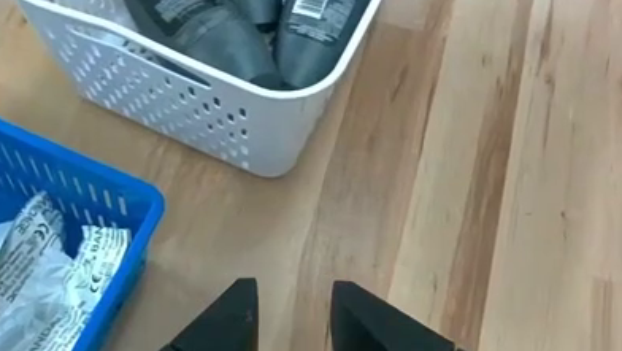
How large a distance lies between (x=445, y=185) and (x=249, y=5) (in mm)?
137

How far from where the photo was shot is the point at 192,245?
23.9cm

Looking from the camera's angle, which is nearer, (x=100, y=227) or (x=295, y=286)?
(x=100, y=227)

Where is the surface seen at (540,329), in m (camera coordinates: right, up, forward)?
(0.104, -0.071, 0.243)

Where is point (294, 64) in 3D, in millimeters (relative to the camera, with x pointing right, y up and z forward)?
(-9, 55, 261)

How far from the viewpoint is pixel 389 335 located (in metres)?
0.078

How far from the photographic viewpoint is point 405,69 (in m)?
0.299

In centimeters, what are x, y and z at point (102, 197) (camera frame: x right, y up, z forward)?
(-8.5, -0.9, 20.2)

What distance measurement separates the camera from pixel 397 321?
0.276ft

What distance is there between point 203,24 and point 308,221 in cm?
10.4

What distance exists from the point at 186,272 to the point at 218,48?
0.103 metres

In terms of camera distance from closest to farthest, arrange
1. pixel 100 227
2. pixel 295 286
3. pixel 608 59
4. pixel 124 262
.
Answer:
pixel 124 262 < pixel 100 227 < pixel 295 286 < pixel 608 59

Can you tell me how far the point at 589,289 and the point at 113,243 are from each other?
0.721ft

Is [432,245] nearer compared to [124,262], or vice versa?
[124,262]

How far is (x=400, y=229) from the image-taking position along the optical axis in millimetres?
256

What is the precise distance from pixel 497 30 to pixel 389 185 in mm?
123

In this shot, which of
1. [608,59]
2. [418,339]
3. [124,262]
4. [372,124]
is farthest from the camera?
[608,59]

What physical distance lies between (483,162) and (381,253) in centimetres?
7.5

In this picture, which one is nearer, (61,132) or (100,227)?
(100,227)

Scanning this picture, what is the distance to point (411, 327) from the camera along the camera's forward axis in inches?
3.23

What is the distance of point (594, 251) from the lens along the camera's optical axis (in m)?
0.264

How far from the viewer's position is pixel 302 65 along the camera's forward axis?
0.261m

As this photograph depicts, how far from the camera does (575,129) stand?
0.295 metres
